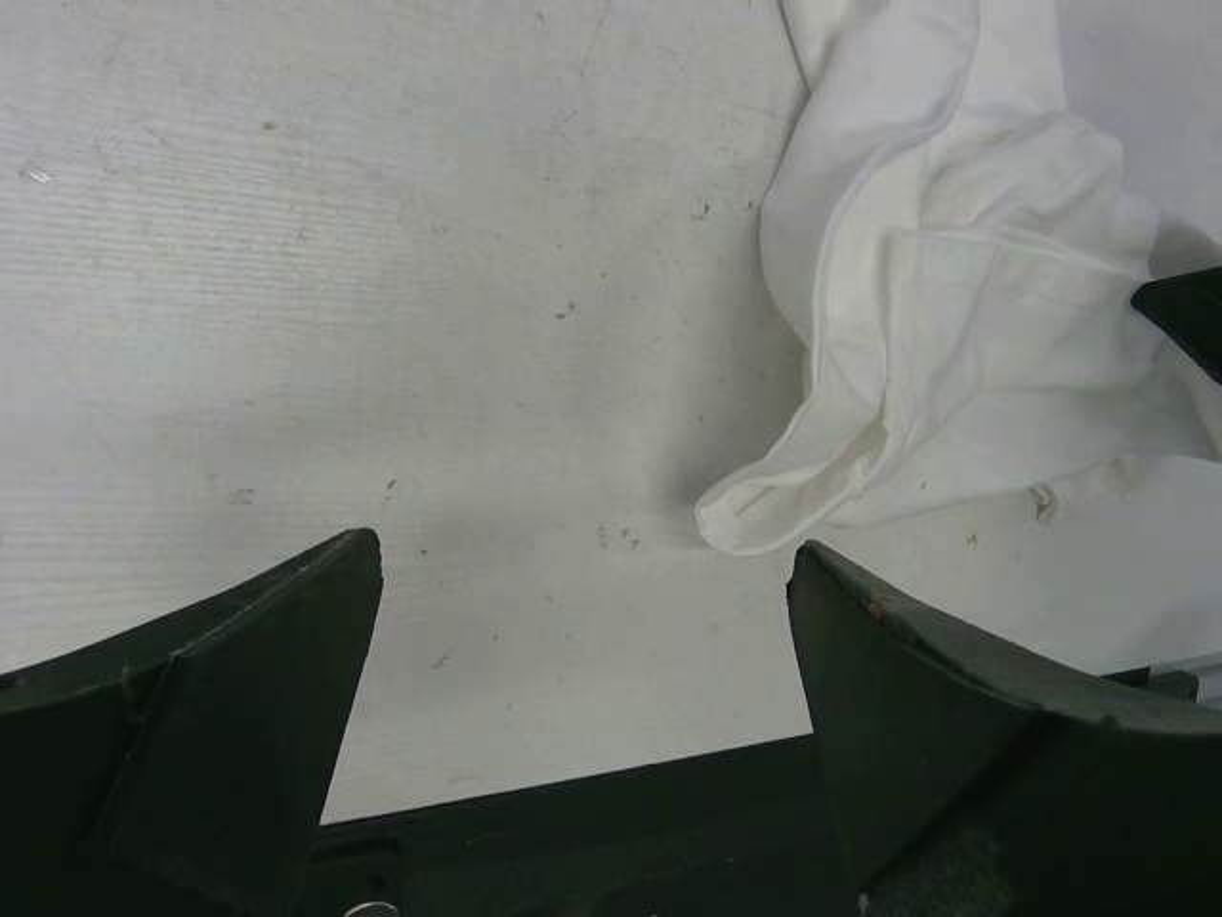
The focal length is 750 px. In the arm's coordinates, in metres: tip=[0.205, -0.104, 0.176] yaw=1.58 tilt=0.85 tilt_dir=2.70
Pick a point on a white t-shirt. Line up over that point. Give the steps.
White t-shirt: at (955, 325)
Where the gripper would land: (412, 456)
Offset right in the picture ≈ 0.242 m
Offset up in the picture ≈ 0.056 m
Picture right, in the arm's axes = (cos(yaw), sin(yaw)) = (cos(1.58), sin(1.58)) = (-0.009, 1.000)
Picture up, in the arm's axes = (-sin(yaw), cos(yaw)) = (-1.000, -0.009)
Move = offset right * picture right + offset up * picture up = 0.242 * (-0.009, 1.000) + 0.056 * (-1.000, -0.009) = (-0.058, 0.241) m
Target = tip + move = (0.205, -0.104) + (-0.058, 0.241) = (0.147, 0.137) m
Distance to move = sqrt((-0.058)^2 + 0.241^2) = 0.248 m
Already lined up (within 0.02 m)? 0.248 >= 0.02, so no
